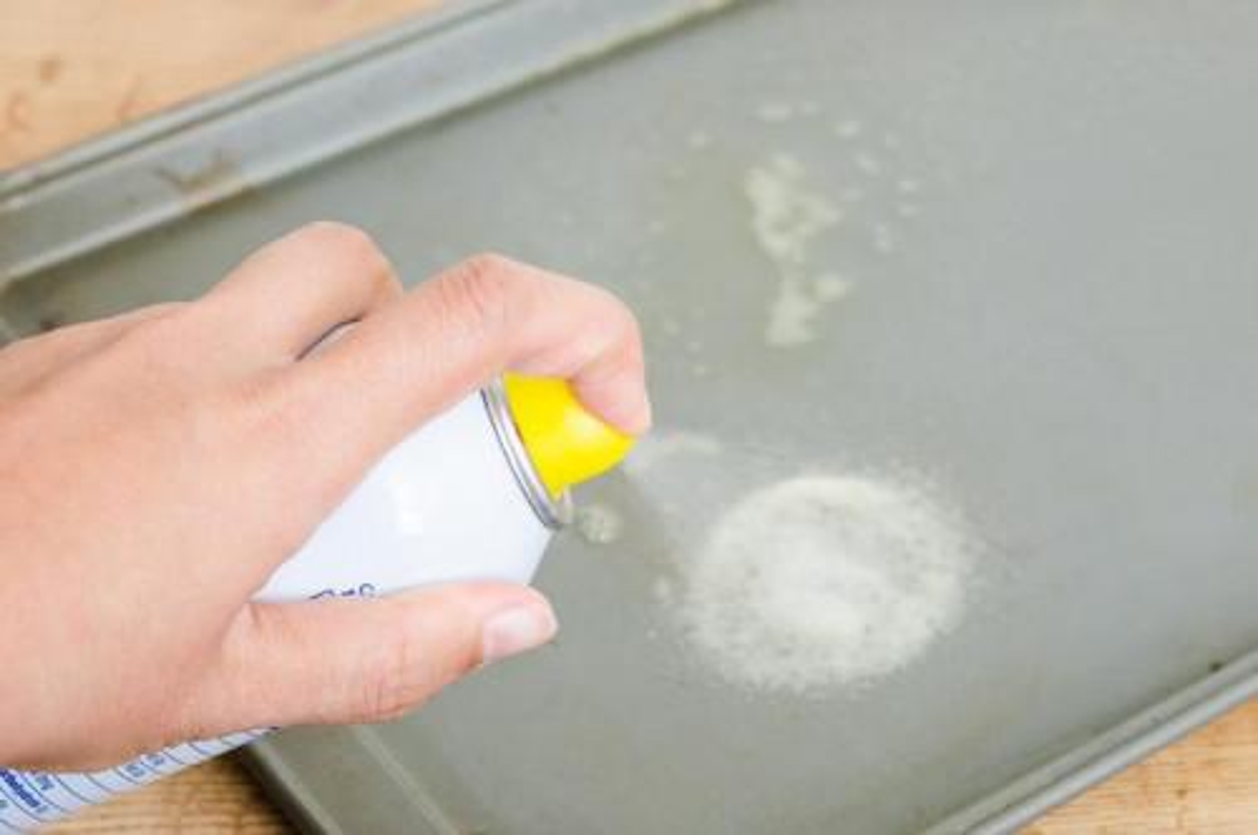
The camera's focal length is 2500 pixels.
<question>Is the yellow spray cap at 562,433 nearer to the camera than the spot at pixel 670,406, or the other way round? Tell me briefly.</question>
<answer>Closer: the yellow spray cap at 562,433</answer>
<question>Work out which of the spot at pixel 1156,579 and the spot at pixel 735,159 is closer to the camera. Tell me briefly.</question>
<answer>Looks like the spot at pixel 1156,579.</answer>
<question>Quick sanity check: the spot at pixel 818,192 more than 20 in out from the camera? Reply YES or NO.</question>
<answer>YES</answer>
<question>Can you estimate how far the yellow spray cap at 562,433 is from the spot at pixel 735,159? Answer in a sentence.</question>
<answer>It comes to 9.7 in.</answer>
